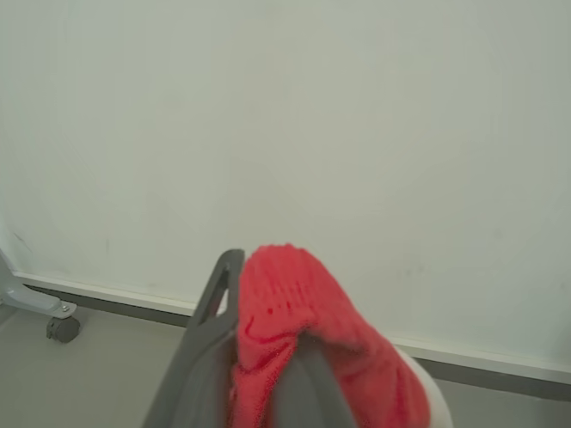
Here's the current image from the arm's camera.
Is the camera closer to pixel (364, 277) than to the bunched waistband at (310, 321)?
No.
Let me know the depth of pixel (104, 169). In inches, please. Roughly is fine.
28
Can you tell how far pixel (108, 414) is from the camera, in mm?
679
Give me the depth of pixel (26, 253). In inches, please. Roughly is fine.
37
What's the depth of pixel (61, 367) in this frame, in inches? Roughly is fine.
31
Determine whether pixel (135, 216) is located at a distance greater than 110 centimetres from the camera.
No.
